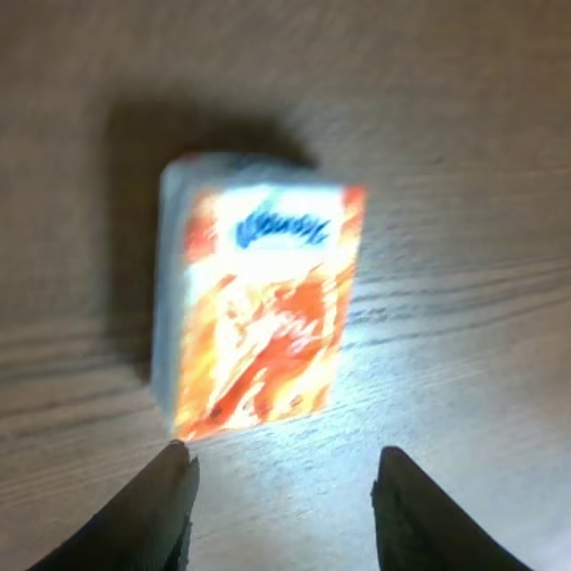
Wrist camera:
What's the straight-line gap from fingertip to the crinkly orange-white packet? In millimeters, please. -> 59
